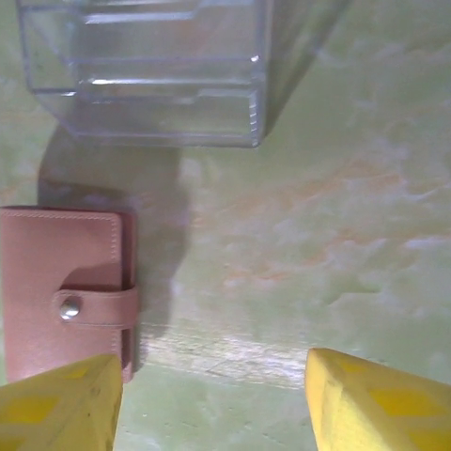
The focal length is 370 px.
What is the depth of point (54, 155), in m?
0.21
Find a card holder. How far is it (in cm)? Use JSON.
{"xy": [70, 300], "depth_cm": 19.5}
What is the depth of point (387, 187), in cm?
18.4
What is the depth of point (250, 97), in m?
0.19
